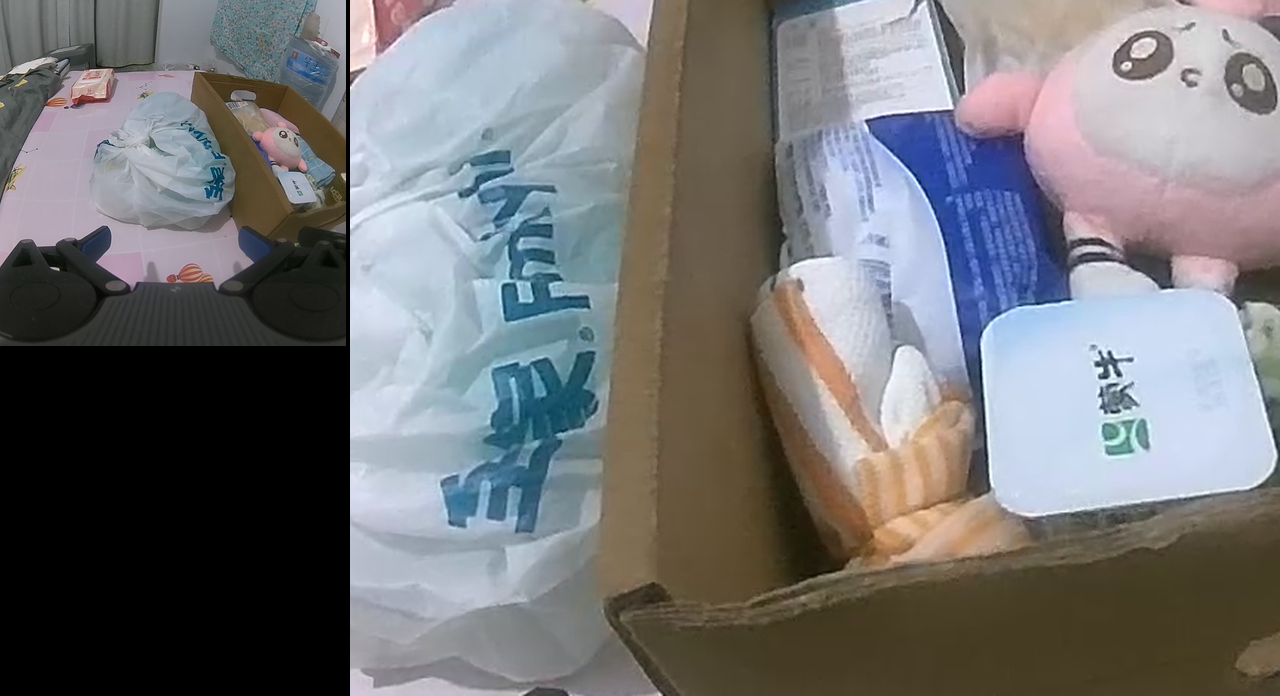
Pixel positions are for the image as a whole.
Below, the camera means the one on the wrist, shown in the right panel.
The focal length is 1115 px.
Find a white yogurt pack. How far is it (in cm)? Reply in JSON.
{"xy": [1118, 399], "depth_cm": 24.8}
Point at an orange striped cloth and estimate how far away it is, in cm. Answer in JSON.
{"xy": [857, 415], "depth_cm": 26.3}
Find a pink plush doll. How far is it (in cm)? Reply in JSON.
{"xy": [1194, 131], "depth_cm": 29.8}
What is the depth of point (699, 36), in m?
0.302
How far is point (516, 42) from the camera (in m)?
0.323
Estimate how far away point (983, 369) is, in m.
0.259
